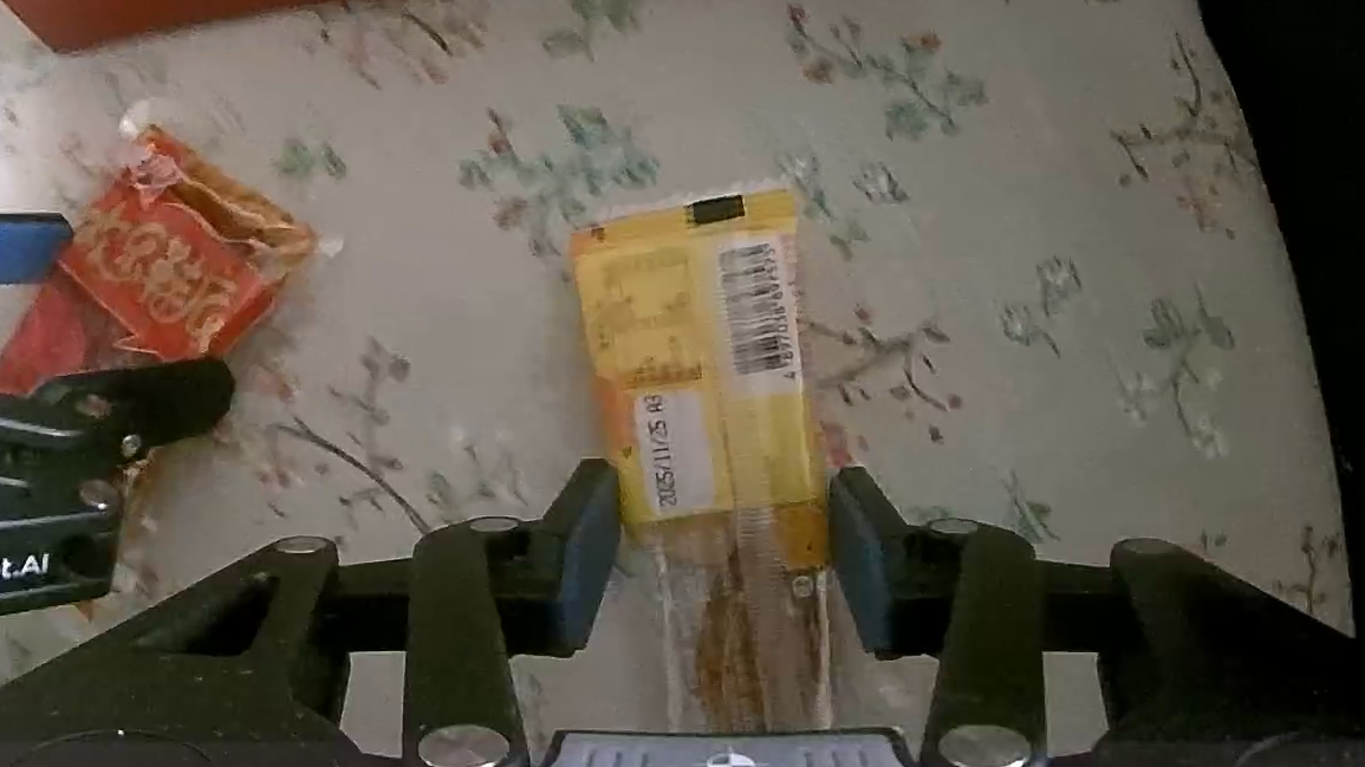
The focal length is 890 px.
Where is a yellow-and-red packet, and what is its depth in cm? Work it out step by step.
Pixel: (688, 292)
Edge pixels: (680, 205), (711, 513)
Size in pixels = sqrt((711 - 680)**2 + (513 - 205)**2) = 310 px
Actual size ~ 5.3 cm
Depth = focal length * actual size / size in pixels = 890 * 5.3 / 310 = 15.2 cm
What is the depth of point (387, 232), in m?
0.197
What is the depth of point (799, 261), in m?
0.190
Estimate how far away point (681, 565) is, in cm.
14.8
